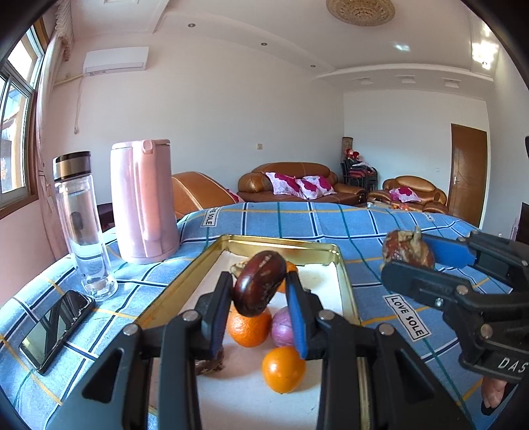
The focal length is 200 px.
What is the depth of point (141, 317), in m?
0.15
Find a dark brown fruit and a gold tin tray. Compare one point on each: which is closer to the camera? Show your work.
Dark brown fruit: at (260, 279), depth ≈ 10.1 cm
Gold tin tray: at (302, 253), depth ≈ 32.3 cm
Compare the depths: 10.1 < 32.3
Answer: dark brown fruit
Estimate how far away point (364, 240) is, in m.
0.41
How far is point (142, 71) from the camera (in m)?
1.55
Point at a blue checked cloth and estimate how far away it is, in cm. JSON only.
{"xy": [359, 230], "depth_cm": 42.5}
